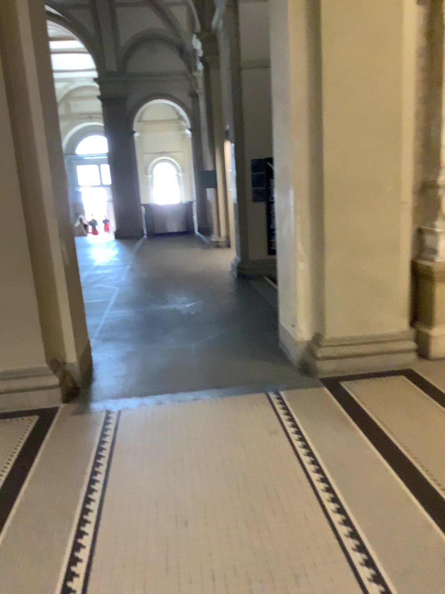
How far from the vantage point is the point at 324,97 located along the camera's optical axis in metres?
3.40

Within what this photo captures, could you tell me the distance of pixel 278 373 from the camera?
3.94m

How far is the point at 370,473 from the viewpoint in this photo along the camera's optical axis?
97.6 inches

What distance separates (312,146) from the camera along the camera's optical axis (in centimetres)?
363

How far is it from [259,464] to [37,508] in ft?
3.74

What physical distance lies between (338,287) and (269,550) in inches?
81.4

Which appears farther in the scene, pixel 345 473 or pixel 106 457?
pixel 106 457

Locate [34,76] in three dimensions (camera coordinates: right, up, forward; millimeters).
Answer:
(-1244, 1423, 3264)

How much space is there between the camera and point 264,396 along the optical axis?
3.47m

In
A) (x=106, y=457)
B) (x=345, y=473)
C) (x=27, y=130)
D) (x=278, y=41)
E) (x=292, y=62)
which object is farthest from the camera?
(x=278, y=41)

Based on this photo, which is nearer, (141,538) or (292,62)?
(141,538)

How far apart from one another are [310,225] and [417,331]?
124cm

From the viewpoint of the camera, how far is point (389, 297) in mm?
3723

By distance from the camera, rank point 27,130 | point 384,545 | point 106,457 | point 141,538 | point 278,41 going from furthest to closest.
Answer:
point 278,41, point 27,130, point 106,457, point 141,538, point 384,545

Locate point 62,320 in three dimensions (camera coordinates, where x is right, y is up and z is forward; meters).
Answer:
(-1.19, -0.22, 3.67)

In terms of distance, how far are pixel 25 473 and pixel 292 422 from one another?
1574 millimetres

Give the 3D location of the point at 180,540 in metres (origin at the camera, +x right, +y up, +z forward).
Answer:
(-0.18, -1.08, 2.11)

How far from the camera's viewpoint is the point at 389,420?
300cm

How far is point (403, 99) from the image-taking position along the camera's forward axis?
11.6 ft

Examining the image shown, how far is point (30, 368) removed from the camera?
11.7 feet

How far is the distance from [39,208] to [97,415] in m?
1.47

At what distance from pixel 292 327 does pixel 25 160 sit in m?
2.36
